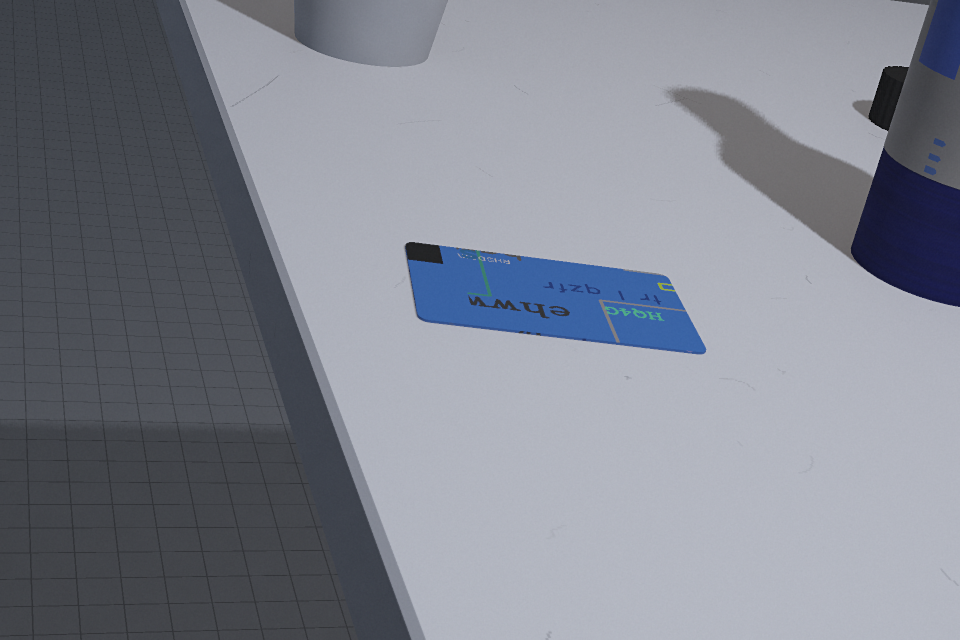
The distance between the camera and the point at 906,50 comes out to eighty-six centimetres.
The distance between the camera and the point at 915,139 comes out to fifty centimetres.
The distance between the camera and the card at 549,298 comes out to forty-five centimetres.
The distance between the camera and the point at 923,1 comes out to five hundred four centimetres.
